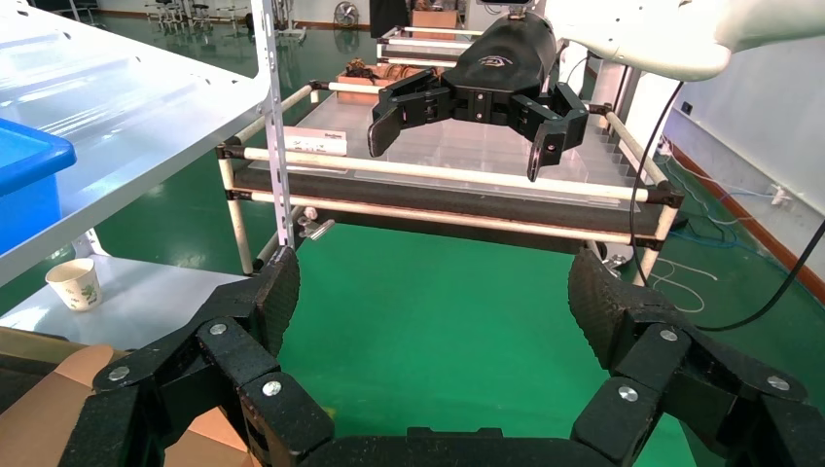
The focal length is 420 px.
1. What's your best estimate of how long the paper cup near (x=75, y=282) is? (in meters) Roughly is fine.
About 0.09 m
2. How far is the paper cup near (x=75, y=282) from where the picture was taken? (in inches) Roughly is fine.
About 29 in
